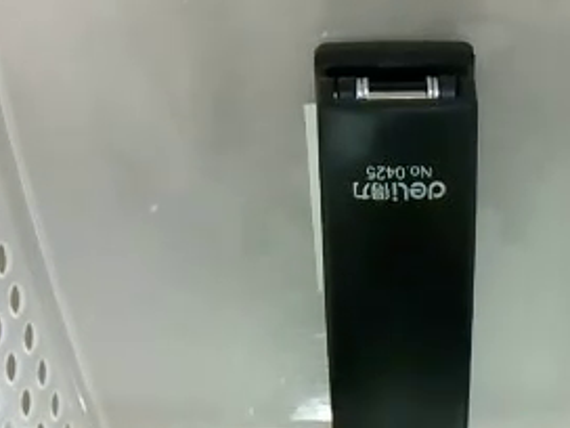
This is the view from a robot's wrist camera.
* **farther from viewpoint the black stapler located at (x=395, y=351) vs the point at (x=57, y=290):** point at (x=57, y=290)
* **relative depth the point at (x=34, y=351) wrt the point at (x=126, y=74) (m):** 0.027
* **Euclidean distance the point at (x=254, y=223) to the black stapler located at (x=395, y=351) (m):** 0.055
* **the point at (x=103, y=288)–the point at (x=126, y=74) distance (m):** 0.059
* **the point at (x=34, y=351)–the point at (x=212, y=55) distance (m):** 0.091
* **depth of the point at (x=248, y=277) (m):** 0.187
* **the point at (x=254, y=223) depth (m):** 0.180
